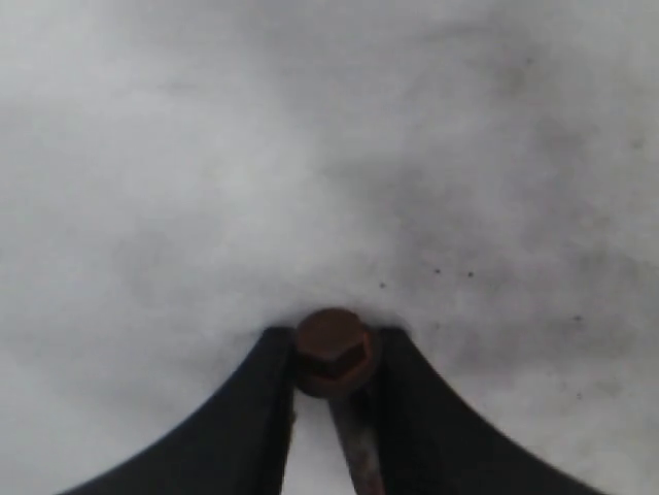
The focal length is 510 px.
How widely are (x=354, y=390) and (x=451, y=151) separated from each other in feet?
0.167

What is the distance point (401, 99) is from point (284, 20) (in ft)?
0.077

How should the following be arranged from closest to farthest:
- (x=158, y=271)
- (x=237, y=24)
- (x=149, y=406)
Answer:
(x=237, y=24)
(x=158, y=271)
(x=149, y=406)

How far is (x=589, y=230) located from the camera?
0.106 meters

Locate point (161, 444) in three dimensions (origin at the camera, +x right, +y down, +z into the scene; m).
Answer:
(-0.023, 0.030, 0.069)

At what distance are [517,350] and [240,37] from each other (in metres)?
0.094

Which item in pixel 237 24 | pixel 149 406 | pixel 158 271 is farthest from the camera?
pixel 149 406

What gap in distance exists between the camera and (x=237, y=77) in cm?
8.6

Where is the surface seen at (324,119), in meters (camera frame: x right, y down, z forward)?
(-0.001, -0.019, 0.090)

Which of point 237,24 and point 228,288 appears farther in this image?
point 228,288

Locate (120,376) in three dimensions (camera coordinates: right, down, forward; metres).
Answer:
(-0.049, 0.035, 0.120)

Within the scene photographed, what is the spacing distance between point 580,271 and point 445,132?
47mm

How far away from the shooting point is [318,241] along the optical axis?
0.340 feet

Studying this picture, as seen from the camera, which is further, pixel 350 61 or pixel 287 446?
pixel 287 446

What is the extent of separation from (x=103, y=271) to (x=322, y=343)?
0.155 ft

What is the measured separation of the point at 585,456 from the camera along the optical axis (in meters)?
0.147

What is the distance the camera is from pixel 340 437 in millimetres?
118

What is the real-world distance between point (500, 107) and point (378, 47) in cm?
2.5

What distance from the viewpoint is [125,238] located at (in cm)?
10.1

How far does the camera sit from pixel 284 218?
0.329 ft

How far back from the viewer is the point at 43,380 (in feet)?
0.392

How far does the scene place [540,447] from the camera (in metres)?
0.143

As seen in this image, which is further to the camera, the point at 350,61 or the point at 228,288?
the point at 228,288
